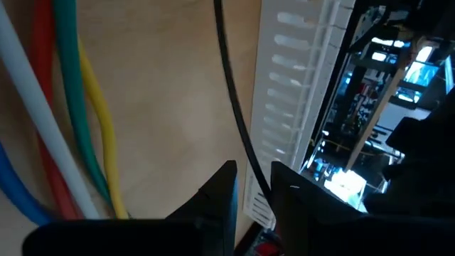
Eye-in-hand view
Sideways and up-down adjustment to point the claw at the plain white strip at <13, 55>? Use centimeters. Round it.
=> left 7 cm, up 5 cm
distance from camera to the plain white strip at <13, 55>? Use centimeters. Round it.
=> 6 cm
